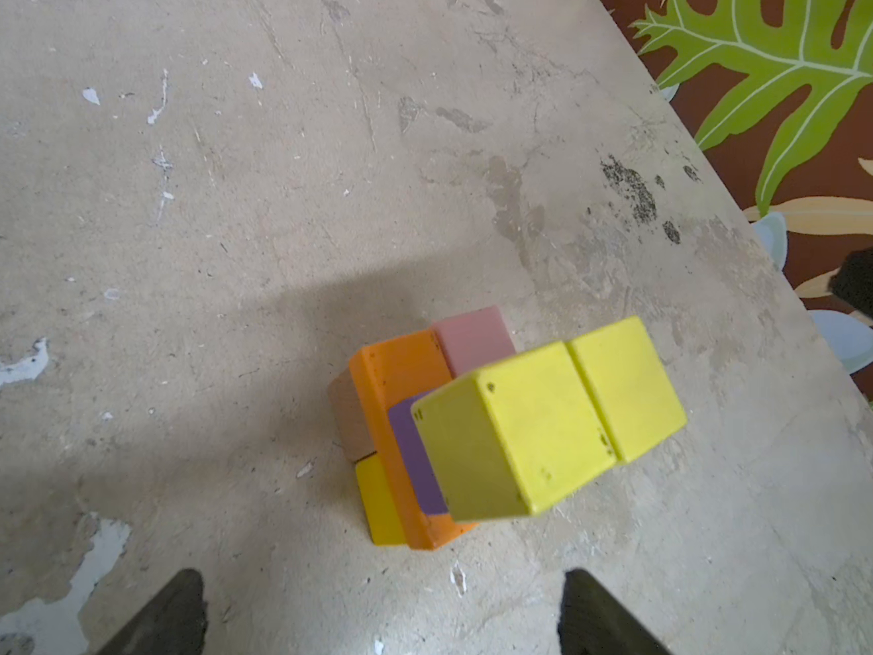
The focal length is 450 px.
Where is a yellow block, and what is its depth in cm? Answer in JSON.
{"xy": [388, 538], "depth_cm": 15.1}
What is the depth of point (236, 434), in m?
0.154
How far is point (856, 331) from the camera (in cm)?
42.6
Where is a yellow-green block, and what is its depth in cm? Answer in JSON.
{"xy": [507, 425], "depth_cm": 9.1}
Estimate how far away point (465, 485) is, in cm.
10.2
